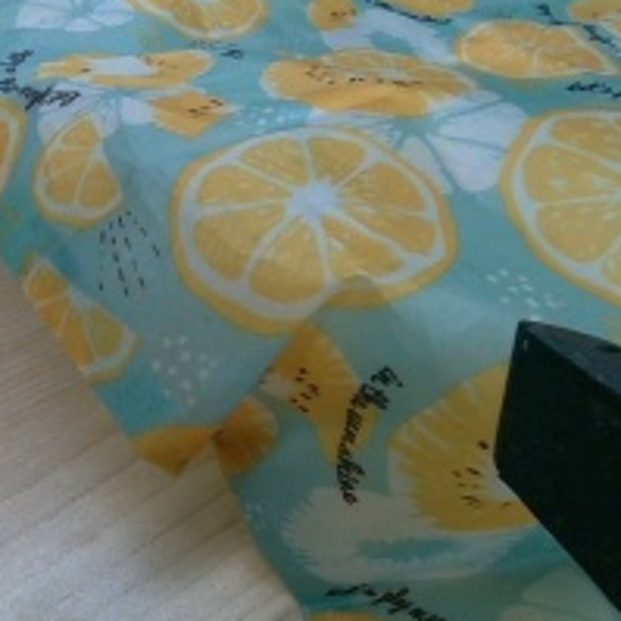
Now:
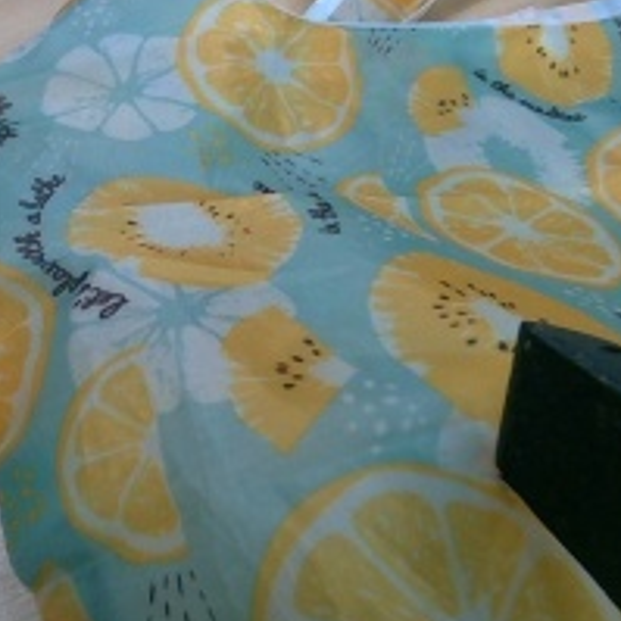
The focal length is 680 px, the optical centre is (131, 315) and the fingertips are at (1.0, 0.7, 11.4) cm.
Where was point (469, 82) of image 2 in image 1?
[356, 2]
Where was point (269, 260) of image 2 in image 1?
[190, 75]
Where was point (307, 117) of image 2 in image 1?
[225, 20]
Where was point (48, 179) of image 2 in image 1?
[21, 52]
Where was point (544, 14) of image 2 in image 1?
out of view
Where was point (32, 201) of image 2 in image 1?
[9, 62]
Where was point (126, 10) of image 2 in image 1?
out of view
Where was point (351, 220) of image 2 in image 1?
[253, 54]
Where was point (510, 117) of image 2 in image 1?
[391, 21]
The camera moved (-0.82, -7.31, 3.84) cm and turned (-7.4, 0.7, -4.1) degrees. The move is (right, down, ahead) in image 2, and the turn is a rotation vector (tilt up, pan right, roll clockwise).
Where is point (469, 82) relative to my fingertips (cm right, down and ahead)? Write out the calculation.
Same point in image 1: (356, 2)
Lens distortion: small
Without the rotation = (356, 2) rotated by (7.4, -0.7, 4.1) degrees = (389, -92)
Parallax in y = -92 - 82 = -174 px
Pixels from centre = -92 - 315 = -407 px
Depth = (focal length · move down - pixels from centre · move ahead) / parallax = (680 · (-7.31) - (-407) · 3.84) / (-174) = (-4970.8 - (-1562.88)) / (-174) = -3407.92 / (-174) = 19.6 cm
Right of the camera = (x - centre x) · depth / focal length = (469 - 131) · 19.6 / 680 = 9.7 cm
Down from the camera = (y - centre y) · depth / focal length = (82 - 315) · 19.6 / 680 = -6.7 cm
Offset = (right, down, depth) - fingertips = (9.7, -6.7, 19.6) - (1.0, 0.7, 11.4) = (8.7, -7.4, 8.2) cm
Is that point where the fingertips would close? no
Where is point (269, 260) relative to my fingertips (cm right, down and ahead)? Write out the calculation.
Same point in image 1: (190, 75)
Lens distortion: small
Without the rotation = (190, 75) rotated by (7.4, -0.7, 4.1) degrees = (206, -24)
Parallax in y = -24 - 260 = -284 px
Pixels from centre = -24 - 315 = -339 px
Depth = (focal length · move down - pixels from centre · move ahead) / parallax = (680 · (-7.31) - (-339) · 3.84) / (-284) = (-4970.8 - (-1301.76)) / (-284) = -3669.04 / (-284) = 12.9 cm
Right of the camera = (x - centre x) · depth / focal length = (269 - 131) · 12.9 / 680 = 2.6 cm
Down from the camera = (y - centre y) · depth / focal length = (260 - 315) · 12.9 / 680 = -1.0 cm
Offset = (right, down, depth) - fingertips = (2.6, -1.0, 12.9) - (1.0, 0.7, 11.4) = (1.6, -1.7, 1.5) cm
Is that point where the fingertips would close? no
